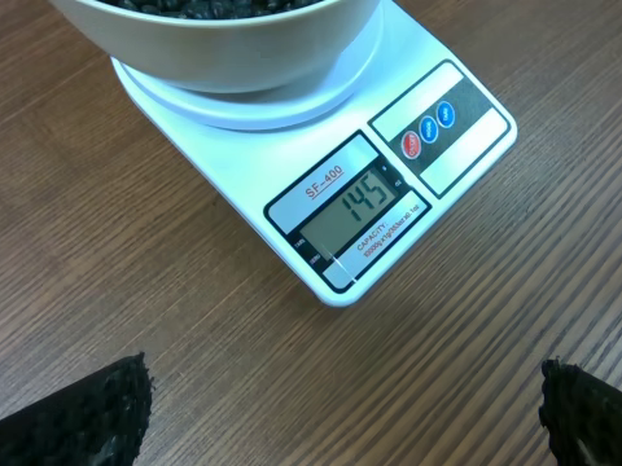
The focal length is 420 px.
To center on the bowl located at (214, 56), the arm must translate left.
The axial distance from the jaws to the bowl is 3 inches.
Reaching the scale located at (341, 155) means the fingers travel 0 inches left, 1 inch up and 5 inches forward.
